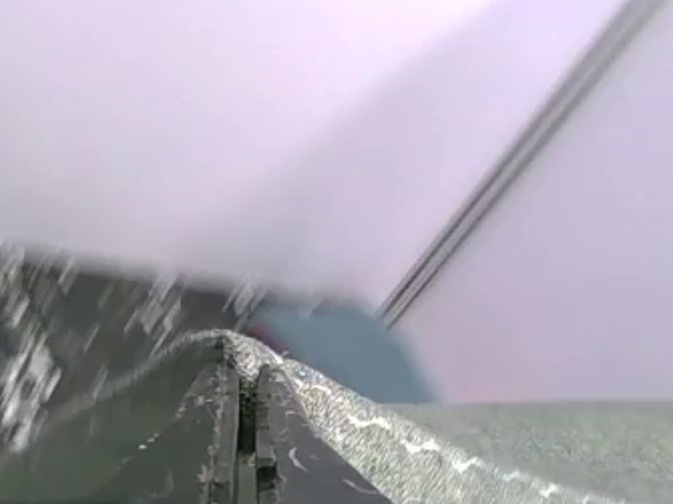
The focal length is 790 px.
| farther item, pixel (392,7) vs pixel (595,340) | Pixel (595,340). |
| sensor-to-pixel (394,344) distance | 111.8 centimeters. |
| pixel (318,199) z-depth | 106.1 centimeters. |
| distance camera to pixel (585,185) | 107.7 centimeters. |
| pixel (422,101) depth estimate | 101.7 centimeters. |
